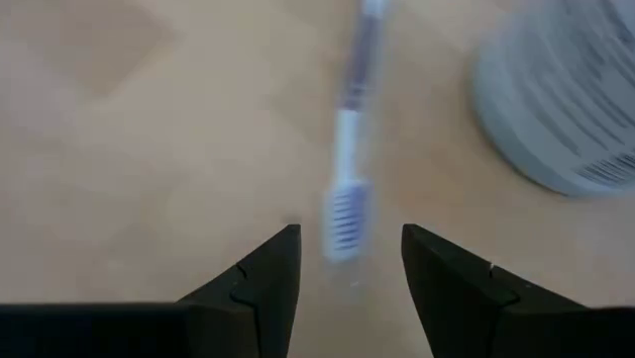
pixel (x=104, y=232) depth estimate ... 12.4 centimeters
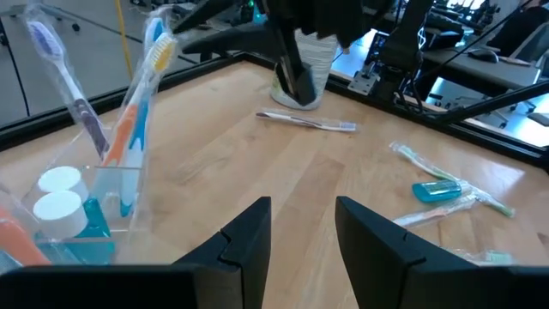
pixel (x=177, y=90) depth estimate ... 51.3 centimeters
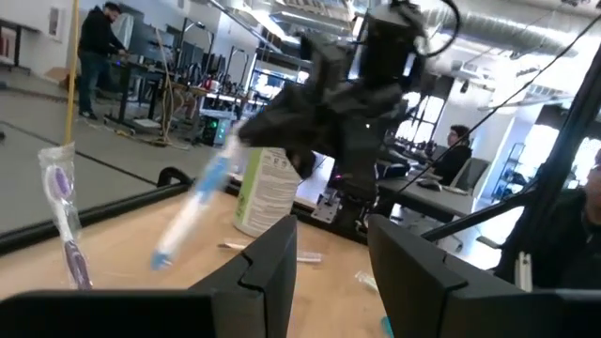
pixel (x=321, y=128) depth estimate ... 32.9 centimeters
